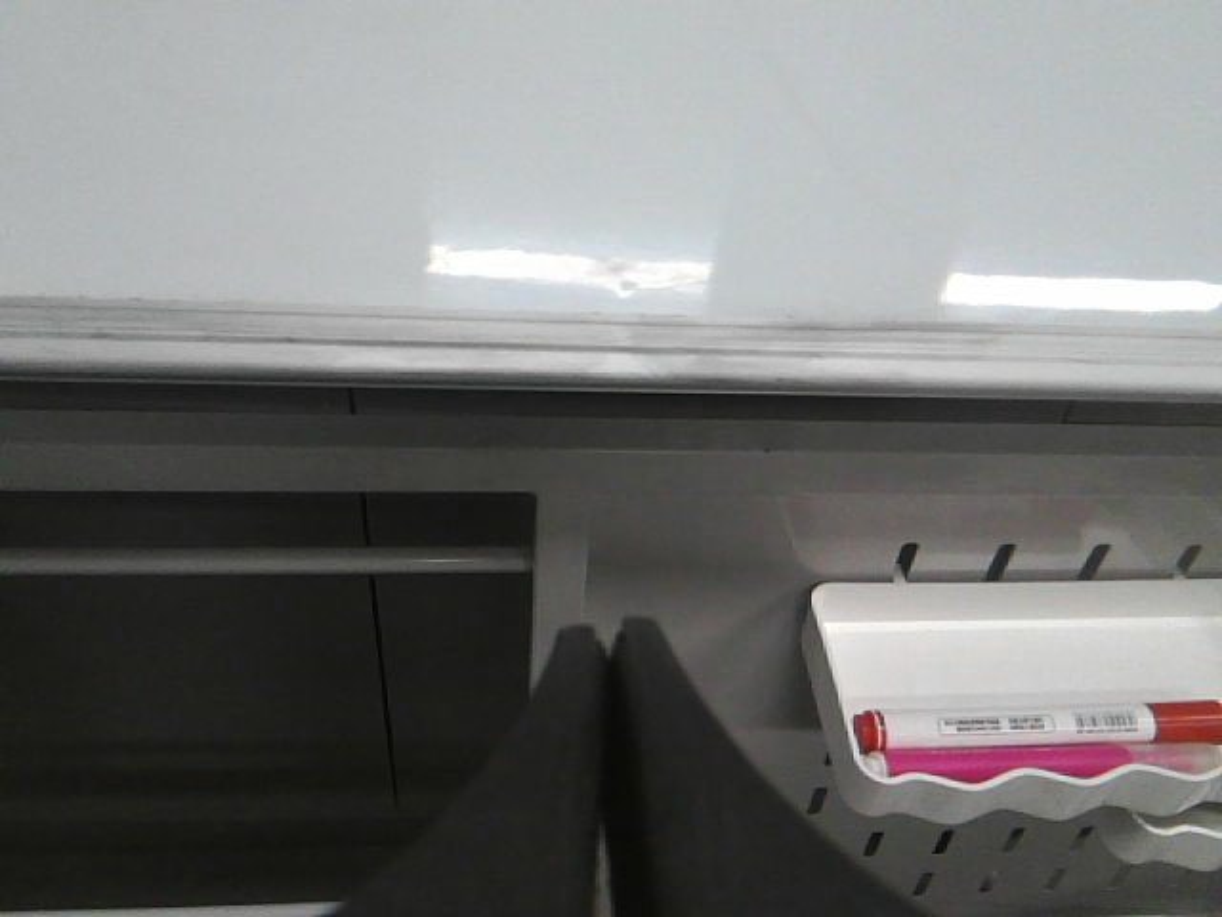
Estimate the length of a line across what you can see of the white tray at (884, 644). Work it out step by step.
Real size ~ 13.4 cm
Edge pixels: (818, 703), (1181, 699)
Size in pixels = sqrt((1181 - 818)**2 + (703 - 699)**2) = 363 px
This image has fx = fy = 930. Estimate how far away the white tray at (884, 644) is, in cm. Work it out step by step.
Depth = focal length * real size / size in pixels = 930 * 13.4 / 363 = 34.3 cm
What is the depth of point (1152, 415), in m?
0.300
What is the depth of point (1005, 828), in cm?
52.2
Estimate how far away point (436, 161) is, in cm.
25.2
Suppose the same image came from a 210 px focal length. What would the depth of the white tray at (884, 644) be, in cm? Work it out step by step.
Depth = focal length * real size / size in pixels = 210 * 13.4 / 363 = 7.8 cm
